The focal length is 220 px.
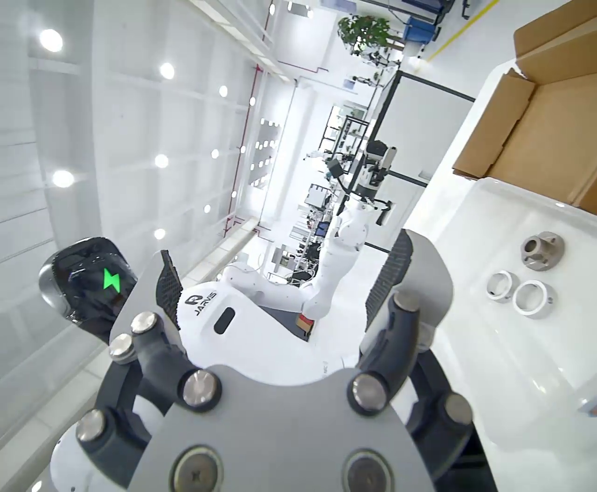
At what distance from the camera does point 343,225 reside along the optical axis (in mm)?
623

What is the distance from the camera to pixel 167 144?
460.2cm

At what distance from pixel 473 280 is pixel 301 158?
22.164ft

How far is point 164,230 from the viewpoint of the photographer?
5413mm

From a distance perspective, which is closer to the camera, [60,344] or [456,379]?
[456,379]

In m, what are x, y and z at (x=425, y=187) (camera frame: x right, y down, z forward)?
(0.597, -0.221, 0.941)

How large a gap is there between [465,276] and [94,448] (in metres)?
0.528

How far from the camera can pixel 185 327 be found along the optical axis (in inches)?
15.89

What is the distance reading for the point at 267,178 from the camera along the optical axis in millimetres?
7078

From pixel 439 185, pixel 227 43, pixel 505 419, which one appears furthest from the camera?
pixel 227 43

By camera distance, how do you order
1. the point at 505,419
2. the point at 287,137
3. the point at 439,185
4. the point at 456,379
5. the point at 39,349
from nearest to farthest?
the point at 505,419, the point at 456,379, the point at 439,185, the point at 39,349, the point at 287,137

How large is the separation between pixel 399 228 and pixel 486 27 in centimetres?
291.7

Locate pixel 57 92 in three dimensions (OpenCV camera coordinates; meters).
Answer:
(-3.083, -1.977, 2.810)

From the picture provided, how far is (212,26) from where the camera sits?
4400 mm

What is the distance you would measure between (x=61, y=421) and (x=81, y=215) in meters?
4.131

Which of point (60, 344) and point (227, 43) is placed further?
point (227, 43)

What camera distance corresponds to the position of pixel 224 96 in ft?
17.920

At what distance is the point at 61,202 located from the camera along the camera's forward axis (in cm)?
345.7

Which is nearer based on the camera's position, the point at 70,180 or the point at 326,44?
the point at 70,180

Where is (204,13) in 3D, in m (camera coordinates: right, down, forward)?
(-1.580, -4.388, 4.129)

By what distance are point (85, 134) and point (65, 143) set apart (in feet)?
1.015

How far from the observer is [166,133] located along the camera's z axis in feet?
14.700

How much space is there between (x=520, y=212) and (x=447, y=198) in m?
0.266
